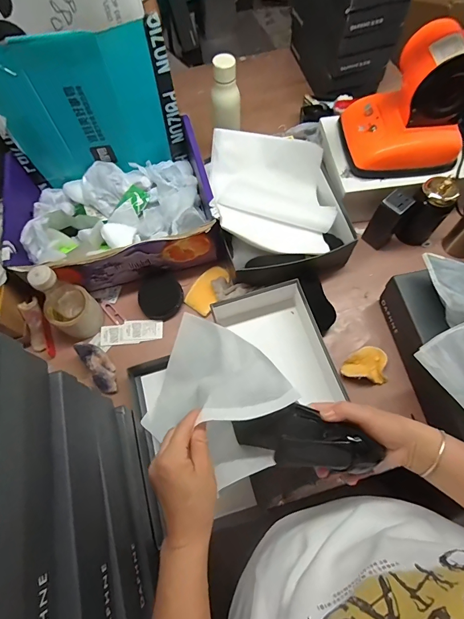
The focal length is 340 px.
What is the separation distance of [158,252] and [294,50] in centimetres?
82.3

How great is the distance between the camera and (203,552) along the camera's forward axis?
341 mm

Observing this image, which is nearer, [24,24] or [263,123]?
[24,24]

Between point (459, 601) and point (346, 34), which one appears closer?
point (459, 601)

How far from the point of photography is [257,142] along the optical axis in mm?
742

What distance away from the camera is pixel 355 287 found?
29.21 inches

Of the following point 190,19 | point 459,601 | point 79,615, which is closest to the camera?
point 459,601

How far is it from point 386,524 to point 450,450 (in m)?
0.109

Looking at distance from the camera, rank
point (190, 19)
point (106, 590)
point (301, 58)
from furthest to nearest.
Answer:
point (190, 19)
point (301, 58)
point (106, 590)

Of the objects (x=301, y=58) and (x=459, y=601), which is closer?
(x=459, y=601)

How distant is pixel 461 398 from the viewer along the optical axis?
1.641 feet

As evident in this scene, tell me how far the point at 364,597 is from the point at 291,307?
51.8cm

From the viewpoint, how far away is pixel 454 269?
1.851ft

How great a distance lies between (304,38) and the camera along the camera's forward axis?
941 millimetres

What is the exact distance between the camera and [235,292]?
70.3cm

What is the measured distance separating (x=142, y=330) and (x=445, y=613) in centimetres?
61.2

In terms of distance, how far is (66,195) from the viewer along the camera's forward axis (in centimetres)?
79.9

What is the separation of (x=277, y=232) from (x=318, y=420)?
1.493ft

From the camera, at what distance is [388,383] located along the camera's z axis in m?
0.652

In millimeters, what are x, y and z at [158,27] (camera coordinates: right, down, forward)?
(-126, -480, 584)

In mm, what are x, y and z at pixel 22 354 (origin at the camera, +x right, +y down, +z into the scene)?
(-216, 46, 353)

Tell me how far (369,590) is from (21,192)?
0.873 meters

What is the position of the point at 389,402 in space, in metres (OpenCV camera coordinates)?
(0.295, 0.173, 0.643)
